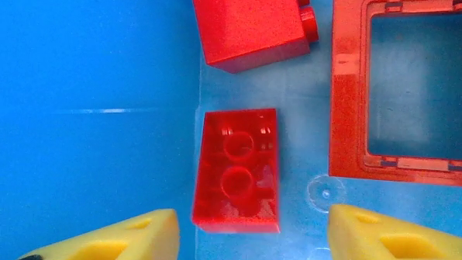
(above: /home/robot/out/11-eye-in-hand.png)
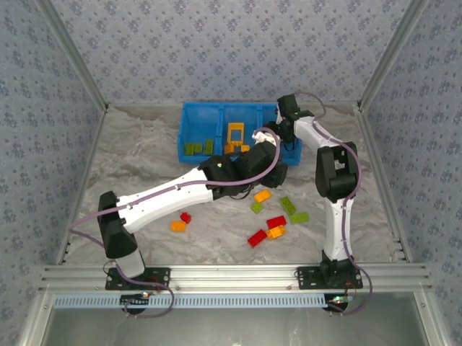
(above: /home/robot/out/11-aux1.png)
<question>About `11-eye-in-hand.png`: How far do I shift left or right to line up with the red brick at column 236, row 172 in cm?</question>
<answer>0.6 centimeters left</answer>
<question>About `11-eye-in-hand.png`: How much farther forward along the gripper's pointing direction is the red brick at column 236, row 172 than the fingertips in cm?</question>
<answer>2.8 centimeters</answer>
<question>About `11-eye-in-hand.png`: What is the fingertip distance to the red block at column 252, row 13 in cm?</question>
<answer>7.2 centimeters</answer>
